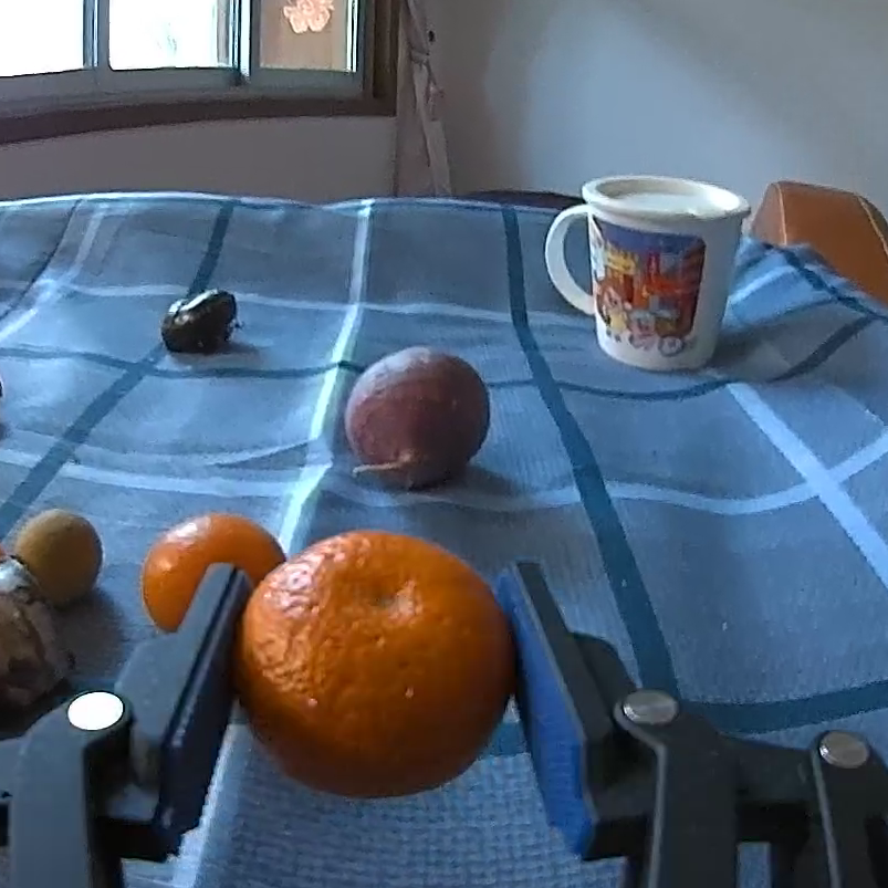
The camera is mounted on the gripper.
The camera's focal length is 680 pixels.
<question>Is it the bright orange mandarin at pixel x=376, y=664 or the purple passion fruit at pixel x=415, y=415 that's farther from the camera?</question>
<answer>Comparing the purple passion fruit at pixel x=415, y=415 and the bright orange mandarin at pixel x=376, y=664, the more distant object is the purple passion fruit.</answer>
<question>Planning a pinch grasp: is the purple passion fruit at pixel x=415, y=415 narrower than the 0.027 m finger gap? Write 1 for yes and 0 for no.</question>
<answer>0</answer>
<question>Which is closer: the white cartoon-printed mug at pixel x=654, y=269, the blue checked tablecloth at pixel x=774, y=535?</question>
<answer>Depth-wise, of the white cartoon-printed mug at pixel x=654, y=269 and the blue checked tablecloth at pixel x=774, y=535, the nearer is the blue checked tablecloth.</answer>
